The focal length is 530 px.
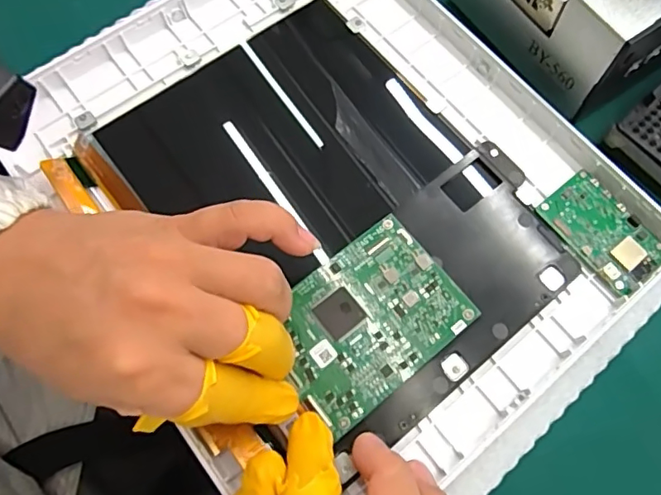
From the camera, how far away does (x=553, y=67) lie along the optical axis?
292 mm

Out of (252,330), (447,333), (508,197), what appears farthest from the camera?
(508,197)

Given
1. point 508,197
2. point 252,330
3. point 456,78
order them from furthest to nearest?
point 456,78
point 508,197
point 252,330

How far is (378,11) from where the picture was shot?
0.33 metres

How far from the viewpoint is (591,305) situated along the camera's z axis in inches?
10.49

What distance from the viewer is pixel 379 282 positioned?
265mm

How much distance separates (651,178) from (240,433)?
258 millimetres

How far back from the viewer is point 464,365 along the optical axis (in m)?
0.26

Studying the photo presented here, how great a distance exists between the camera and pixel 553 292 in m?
0.27

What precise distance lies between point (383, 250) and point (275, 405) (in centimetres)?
9.2

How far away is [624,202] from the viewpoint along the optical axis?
27.6cm

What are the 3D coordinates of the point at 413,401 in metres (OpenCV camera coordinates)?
(0.040, 0.073, 0.252)

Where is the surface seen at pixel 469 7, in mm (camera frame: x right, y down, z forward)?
(92, -158, 336)

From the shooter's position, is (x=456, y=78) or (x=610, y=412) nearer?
(x=610, y=412)

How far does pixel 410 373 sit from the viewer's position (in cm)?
25.2

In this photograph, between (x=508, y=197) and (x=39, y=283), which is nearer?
(x=39, y=283)

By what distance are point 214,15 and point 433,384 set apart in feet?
0.90

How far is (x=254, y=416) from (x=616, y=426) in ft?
0.59

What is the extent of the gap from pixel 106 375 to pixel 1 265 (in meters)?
0.07

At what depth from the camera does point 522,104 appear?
0.982 feet

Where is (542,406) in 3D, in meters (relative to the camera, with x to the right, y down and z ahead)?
(0.104, 0.078, 0.255)

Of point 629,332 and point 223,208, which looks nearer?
point 223,208

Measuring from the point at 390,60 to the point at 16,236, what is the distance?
0.722 ft
